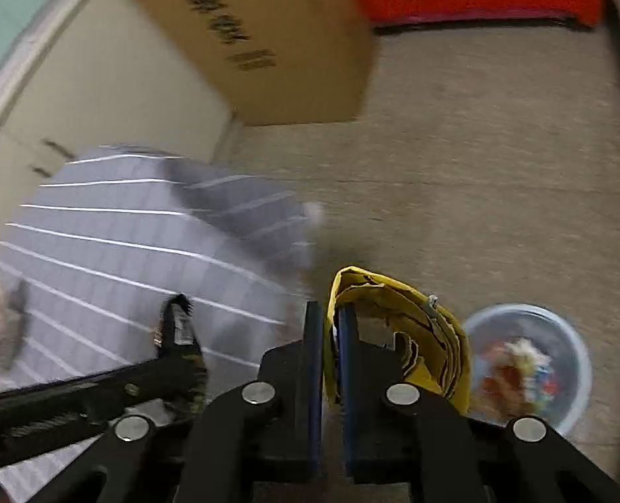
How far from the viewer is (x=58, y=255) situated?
40.8cm

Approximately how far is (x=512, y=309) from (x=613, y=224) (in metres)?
0.45

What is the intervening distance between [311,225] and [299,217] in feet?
0.10

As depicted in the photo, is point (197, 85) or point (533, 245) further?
point (197, 85)

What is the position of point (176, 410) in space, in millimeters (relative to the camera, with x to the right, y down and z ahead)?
(-69, 84, 193)

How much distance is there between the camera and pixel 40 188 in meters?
0.50

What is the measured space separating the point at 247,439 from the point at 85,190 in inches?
17.77

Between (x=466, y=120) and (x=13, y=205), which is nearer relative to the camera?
(x=13, y=205)

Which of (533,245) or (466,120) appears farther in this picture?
(466,120)

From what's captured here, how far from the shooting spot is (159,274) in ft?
1.03

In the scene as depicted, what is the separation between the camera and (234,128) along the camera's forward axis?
1401 mm

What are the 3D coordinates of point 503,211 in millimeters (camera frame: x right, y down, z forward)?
(470, -92, 909)

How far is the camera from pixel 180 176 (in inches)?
16.22

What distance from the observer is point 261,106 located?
1.28m

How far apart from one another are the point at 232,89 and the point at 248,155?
24.4 cm

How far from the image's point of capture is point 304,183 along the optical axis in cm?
120.8

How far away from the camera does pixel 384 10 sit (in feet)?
3.71
